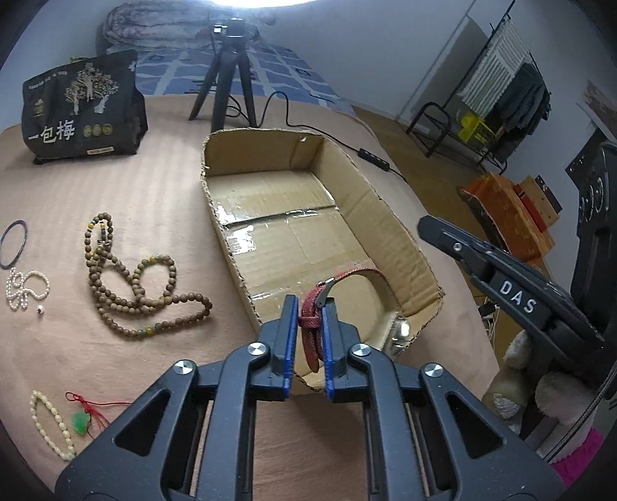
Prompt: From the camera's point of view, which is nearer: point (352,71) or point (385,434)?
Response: point (385,434)

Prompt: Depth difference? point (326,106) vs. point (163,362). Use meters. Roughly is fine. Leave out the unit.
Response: 0.43

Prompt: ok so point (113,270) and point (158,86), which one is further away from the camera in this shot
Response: point (158,86)

